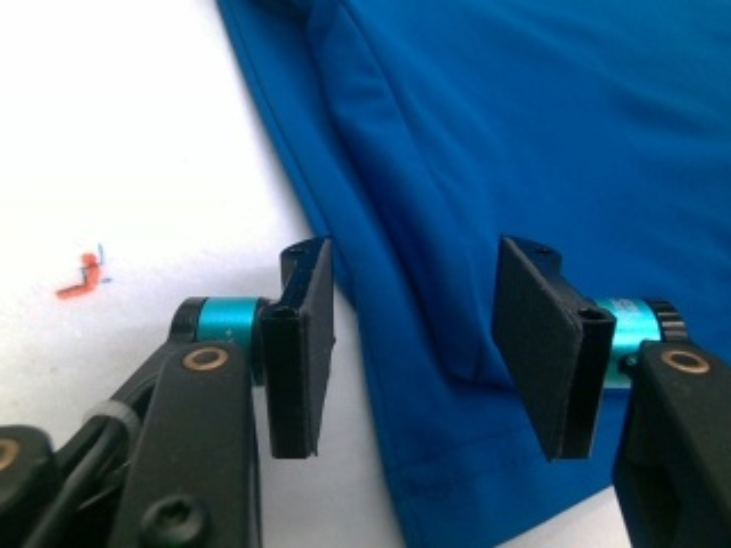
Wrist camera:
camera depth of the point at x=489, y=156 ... 5.5 inches
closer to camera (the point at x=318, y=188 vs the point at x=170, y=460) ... the point at x=170, y=460
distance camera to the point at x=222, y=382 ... 2.6 inches
